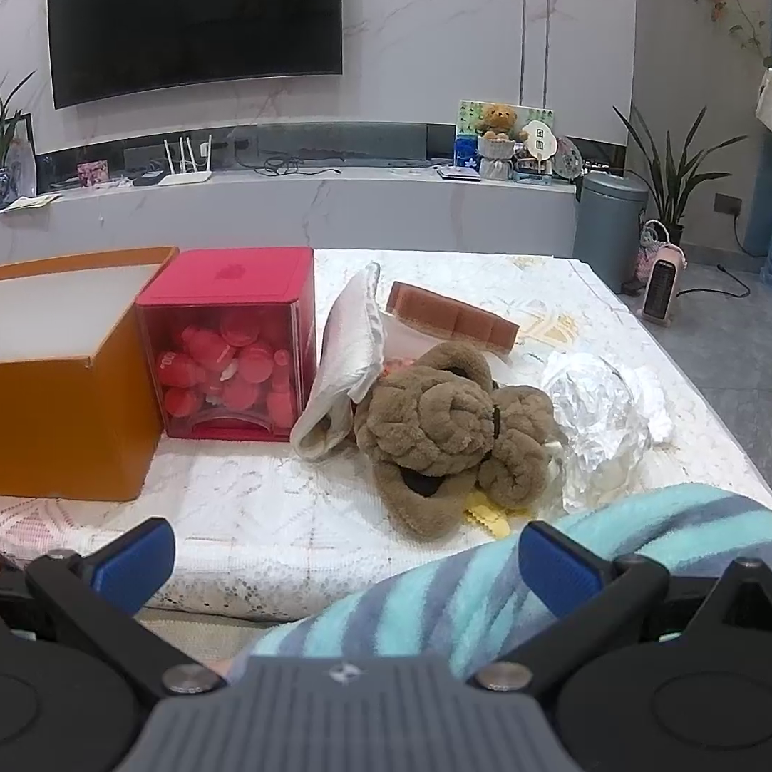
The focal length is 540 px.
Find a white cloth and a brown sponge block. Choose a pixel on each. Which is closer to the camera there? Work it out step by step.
White cloth: at (351, 365), depth: about 33.2 cm
Brown sponge block: at (442, 316), depth: about 46.0 cm
Compare the depths: 33.2 < 46.0
Closer: white cloth
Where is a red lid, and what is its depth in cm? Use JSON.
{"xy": [212, 275], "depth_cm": 37.8}
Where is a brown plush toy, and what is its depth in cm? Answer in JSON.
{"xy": [438, 433], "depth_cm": 31.2}
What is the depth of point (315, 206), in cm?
178.1
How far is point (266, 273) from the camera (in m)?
0.379
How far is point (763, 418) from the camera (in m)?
1.073
